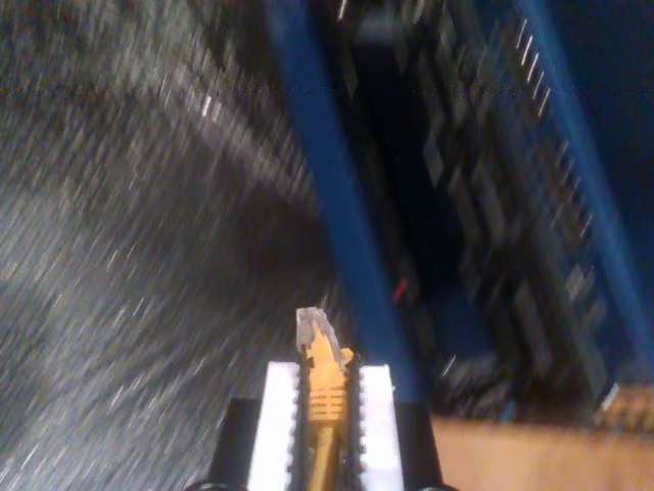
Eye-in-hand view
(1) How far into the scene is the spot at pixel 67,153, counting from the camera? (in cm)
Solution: 47.9 cm
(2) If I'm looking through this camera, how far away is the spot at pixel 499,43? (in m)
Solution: 0.475 m
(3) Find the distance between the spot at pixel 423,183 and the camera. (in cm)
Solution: 62.7 cm
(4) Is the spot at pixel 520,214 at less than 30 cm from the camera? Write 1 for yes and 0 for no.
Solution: 0
